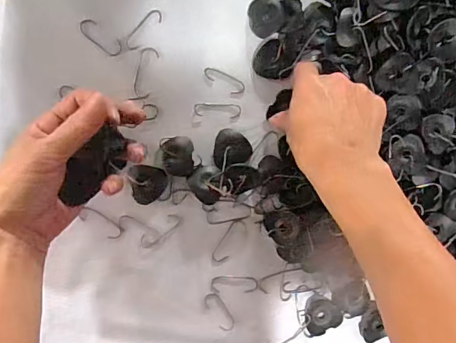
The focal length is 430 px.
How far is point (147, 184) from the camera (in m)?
0.390
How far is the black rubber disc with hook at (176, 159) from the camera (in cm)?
39.3
